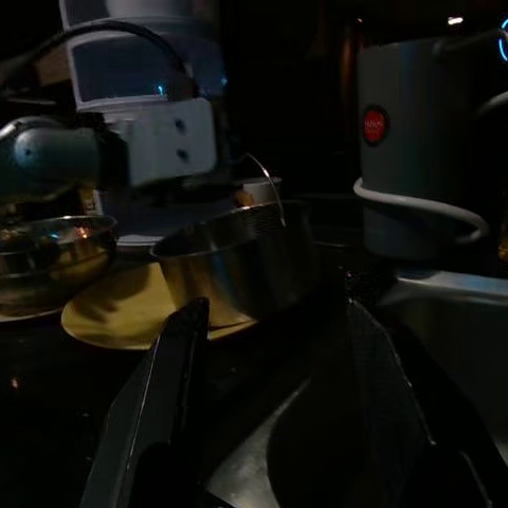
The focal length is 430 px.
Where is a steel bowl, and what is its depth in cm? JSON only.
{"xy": [254, 265], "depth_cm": 33.3}
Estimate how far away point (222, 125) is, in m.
0.279
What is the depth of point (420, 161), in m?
0.463
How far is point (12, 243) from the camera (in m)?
0.522
